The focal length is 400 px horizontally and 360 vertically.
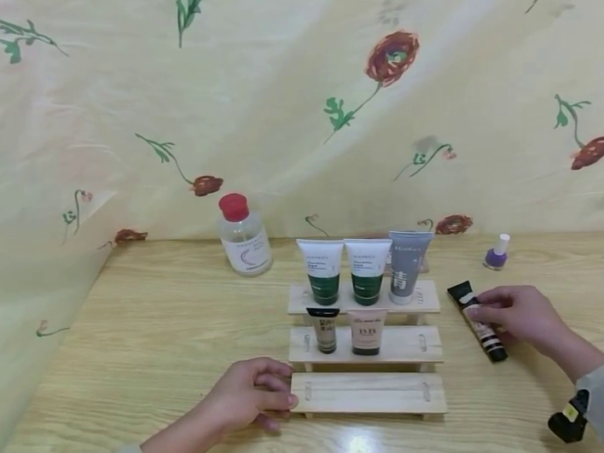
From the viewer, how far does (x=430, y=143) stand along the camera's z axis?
59.9cm

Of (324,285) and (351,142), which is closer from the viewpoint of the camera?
(324,285)

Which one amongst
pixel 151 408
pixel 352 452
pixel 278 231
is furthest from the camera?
pixel 278 231

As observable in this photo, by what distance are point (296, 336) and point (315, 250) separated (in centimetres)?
16.5

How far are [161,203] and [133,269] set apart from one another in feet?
0.51

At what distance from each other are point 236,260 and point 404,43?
1.491ft

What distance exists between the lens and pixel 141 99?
0.55m

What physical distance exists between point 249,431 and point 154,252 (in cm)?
42.7

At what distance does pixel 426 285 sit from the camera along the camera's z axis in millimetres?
555

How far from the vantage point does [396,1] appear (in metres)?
0.44

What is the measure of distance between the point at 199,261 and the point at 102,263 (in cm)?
18.5

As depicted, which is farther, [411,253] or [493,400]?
[493,400]

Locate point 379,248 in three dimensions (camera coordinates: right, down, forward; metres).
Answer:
(0.088, 0.027, 0.455)

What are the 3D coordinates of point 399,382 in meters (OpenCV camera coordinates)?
(0.126, 0.223, 0.523)

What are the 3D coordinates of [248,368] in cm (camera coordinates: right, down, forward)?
(-7.0, 20.5, 53.3)

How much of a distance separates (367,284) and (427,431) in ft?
0.72

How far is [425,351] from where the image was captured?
0.52 meters

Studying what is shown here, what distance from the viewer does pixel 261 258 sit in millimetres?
704

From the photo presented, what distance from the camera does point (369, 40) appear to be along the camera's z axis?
0.48 m

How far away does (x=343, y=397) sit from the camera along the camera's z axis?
529 millimetres

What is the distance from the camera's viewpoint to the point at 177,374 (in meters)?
0.62

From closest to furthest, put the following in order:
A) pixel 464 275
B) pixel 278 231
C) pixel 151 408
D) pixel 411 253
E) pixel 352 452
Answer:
pixel 411 253, pixel 352 452, pixel 151 408, pixel 464 275, pixel 278 231
